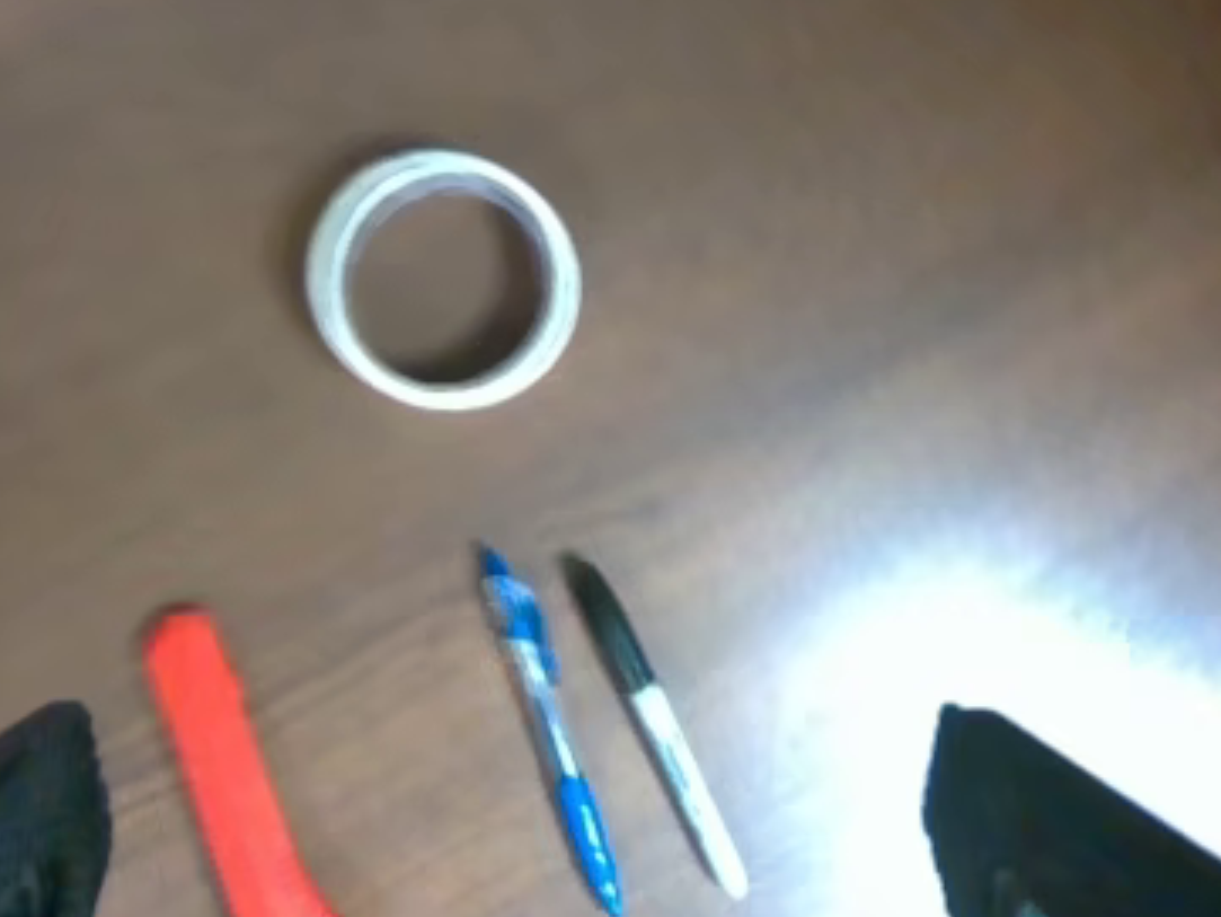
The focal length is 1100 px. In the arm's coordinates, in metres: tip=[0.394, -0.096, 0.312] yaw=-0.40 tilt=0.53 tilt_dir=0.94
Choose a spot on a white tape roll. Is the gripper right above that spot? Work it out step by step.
White tape roll: pixel (424, 174)
Where the gripper would land: (415, 518)
Error right in the picture ≈ 0.000 m
Error up in the picture ≈ 0.125 m
Picture right, in the arm's axes = (cos(yaw), sin(yaw)) = (cos(-0.40), sin(-0.40)) = (0.921, -0.389)
Picture up, in the arm's axes = (-sin(yaw), cos(yaw)) = (0.389, 0.921)
Move = error right × picture right + error up × picture up = 0.000 × (0.921, -0.389) + 0.125 × (0.389, 0.921) = (0.049, 0.115) m
New position = tip + move = (0.394, -0.096) + (0.049, 0.115) = (0.443, 0.019) m
Distance to move = √(0.049² + 0.115²) = 0.125 m
Lined up (within 0.02 m)? 0.125 ≥ 0.02, so no
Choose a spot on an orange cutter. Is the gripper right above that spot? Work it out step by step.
Orange cutter: pixel (208, 719)
Where the gripper would land: (415, 518)
Error right in the picture ≈ -0.072 m
Error up in the picture ≈ -0.071 m
Picture right, in the arm's axes = (cos(yaw), sin(yaw)) = (cos(-0.40), sin(-0.40)) = (0.921, -0.389)
Picture up, in the arm's axes = (-sin(yaw), cos(yaw)) = (0.389, 0.921)
Move = error right × picture right + error up × picture up = -0.072 × (0.921, -0.389) + (-0.071) × (0.389, 0.921) = (-0.094, -0.037) m
New position = tip + move = (0.394, -0.096) + (-0.094, -0.037) = (0.300, -0.133) m
Distance to move = √((-0.094)² + (-0.037)²) = 0.101 m
Lined up (within 0.02 m)? 0.101 ≥ 0.02, so no
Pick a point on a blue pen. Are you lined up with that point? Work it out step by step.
Blue pen: pixel (515, 614)
Where the gripper would land: (415, 518)
Error right in the picture ≈ 0.039 m
Error up in the picture ≈ -0.035 m
Picture right, in the arm's axes = (cos(yaw), sin(yaw)) = (cos(-0.40), sin(-0.40)) = (0.921, -0.389)
Picture up, in the arm's axes = (-sin(yaw), cos(yaw)) = (0.389, 0.921)
Move = error right × picture right + error up × picture up = 0.039 × (0.921, -0.389) + (-0.035) × (0.389, 0.921) = (0.022, -0.047) m
New position = tip + move = (0.394, -0.096) + (0.022, -0.047) = (0.416, -0.143) m
Distance to move = √(0.022² + (-0.047)²) = 0.052 m
Lined up (within 0.02 m)? 0.052 ≥ 0.02, so no
